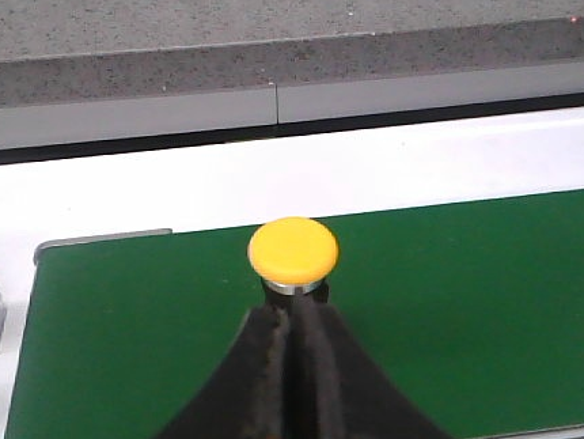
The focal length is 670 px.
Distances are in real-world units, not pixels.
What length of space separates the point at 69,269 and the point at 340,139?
27.2 cm

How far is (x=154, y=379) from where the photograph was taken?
0.33m

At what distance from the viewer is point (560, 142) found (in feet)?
1.85

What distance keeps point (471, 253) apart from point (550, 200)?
7.2 cm

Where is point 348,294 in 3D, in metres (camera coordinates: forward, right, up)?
(0.366, 0.031, -0.041)

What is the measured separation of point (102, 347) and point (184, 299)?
0.158 ft

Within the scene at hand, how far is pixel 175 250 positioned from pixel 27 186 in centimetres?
20.4

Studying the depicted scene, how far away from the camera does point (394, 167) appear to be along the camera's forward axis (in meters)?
0.54

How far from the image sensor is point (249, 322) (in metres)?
0.10

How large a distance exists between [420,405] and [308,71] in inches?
11.65

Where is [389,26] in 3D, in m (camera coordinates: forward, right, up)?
(0.517, 0.075, 0.150)

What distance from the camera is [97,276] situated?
37.6 cm

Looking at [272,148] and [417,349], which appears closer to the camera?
[417,349]

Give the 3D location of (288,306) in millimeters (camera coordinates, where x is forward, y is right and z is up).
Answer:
(189, -1, -24)

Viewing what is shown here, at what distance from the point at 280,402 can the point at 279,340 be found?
0.01 meters

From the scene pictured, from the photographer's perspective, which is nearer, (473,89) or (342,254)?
(342,254)

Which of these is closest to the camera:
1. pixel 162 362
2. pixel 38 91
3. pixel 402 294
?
pixel 162 362

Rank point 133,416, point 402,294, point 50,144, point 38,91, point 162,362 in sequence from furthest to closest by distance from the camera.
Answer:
point 50,144 > point 38,91 > point 402,294 > point 162,362 > point 133,416

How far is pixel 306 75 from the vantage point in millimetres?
530

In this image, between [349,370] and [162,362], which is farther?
[162,362]

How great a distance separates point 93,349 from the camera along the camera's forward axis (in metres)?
0.34

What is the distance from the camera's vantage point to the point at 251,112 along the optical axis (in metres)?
0.56

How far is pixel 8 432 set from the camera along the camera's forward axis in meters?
0.31
